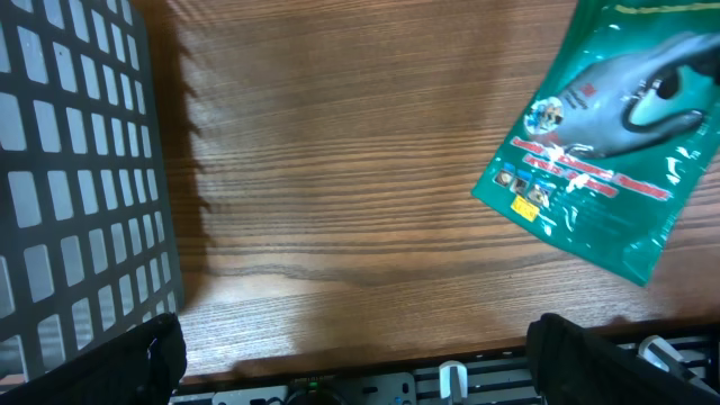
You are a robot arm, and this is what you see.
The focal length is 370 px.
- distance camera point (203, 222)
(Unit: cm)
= 36.0
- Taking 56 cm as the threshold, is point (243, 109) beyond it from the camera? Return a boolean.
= False
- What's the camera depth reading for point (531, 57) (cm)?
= 34.8
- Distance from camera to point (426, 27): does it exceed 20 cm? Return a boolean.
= True
